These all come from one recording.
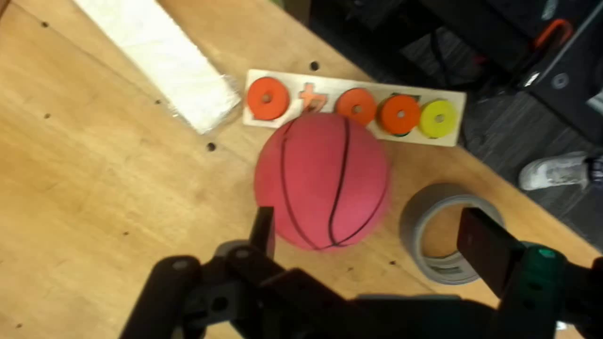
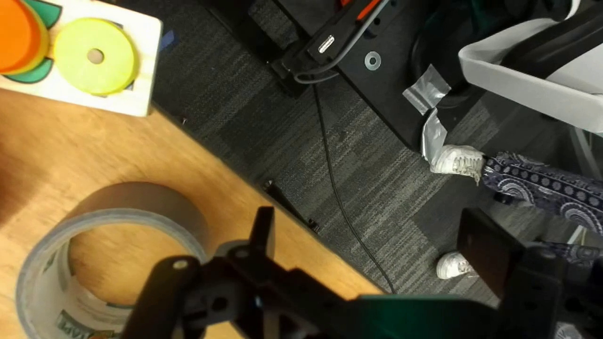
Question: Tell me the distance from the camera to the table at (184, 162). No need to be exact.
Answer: That's 22 centimetres.

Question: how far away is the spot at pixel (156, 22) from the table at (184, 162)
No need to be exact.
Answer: Looks like 8 centimetres.

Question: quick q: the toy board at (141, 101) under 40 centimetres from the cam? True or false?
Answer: true

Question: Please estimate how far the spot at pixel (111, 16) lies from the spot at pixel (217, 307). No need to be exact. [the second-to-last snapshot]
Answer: Estimated: 30 centimetres.

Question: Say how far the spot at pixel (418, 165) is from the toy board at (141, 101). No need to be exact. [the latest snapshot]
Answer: 127 centimetres

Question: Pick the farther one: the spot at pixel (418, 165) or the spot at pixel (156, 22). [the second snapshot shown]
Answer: The spot at pixel (418, 165) is the farther one.

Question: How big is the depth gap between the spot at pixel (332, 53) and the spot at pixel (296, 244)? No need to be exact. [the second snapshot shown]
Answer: Looks like 7 centimetres.

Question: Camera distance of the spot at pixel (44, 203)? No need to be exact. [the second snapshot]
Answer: Close to 20 centimetres.

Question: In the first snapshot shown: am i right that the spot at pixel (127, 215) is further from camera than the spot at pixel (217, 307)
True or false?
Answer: true

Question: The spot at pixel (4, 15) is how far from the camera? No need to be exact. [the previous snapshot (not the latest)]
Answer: Looks like 34 centimetres.

